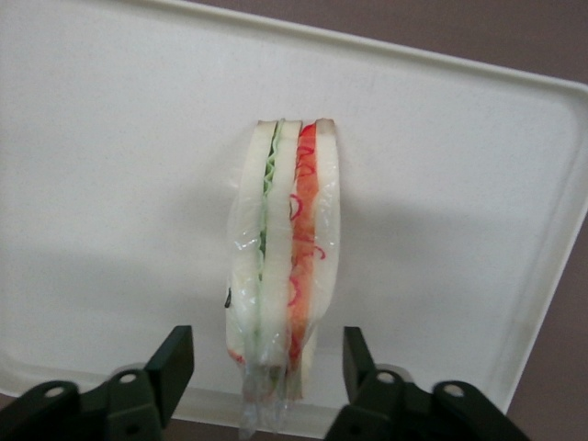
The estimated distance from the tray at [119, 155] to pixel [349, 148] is 5.5 inches.
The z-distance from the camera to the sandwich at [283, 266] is 6.2 inches.
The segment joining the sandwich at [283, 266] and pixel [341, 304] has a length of 4.0 inches.
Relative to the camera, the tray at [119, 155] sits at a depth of 8.6 inches.
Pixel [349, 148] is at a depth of 8.5 inches.
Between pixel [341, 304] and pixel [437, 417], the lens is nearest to pixel [437, 417].
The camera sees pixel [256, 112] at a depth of 8.3 inches.
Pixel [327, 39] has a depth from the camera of 7.9 inches.
